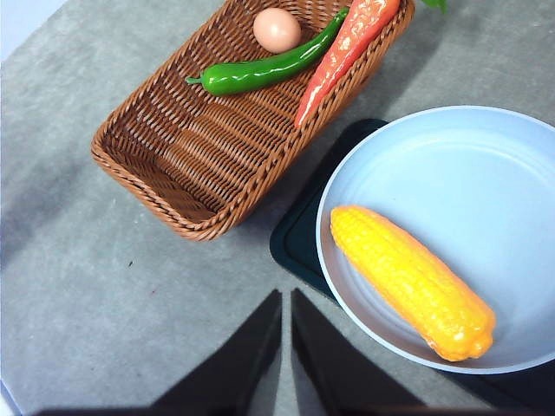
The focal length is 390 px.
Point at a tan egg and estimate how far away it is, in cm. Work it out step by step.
Location: (277, 28)
Endpoints: (256, 39), (297, 19)
Apparent size = sqrt((297 - 256)^2 + (39 - 19)^2) = 46 px
Real size: about 4.6 cm
Distance = focal length * real size / apparent size = 390 * 4.6 / 46 = 39.0 cm
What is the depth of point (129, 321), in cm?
34.6
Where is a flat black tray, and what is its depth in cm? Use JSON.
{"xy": [295, 238], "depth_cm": 33.2}
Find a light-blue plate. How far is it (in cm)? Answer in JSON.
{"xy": [452, 173], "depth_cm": 31.3}
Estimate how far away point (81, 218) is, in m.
0.421
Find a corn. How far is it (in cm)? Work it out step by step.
Location: (412, 280)
Endpoints: (339, 207), (484, 352)
Apparent size = sqrt((484 - 339)^2 + (352 - 207)^2) = 205 px
Real size: about 13.4 cm
Distance = focal length * real size / apparent size = 390 * 13.4 / 205 = 25.5 cm
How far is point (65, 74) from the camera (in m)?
0.561
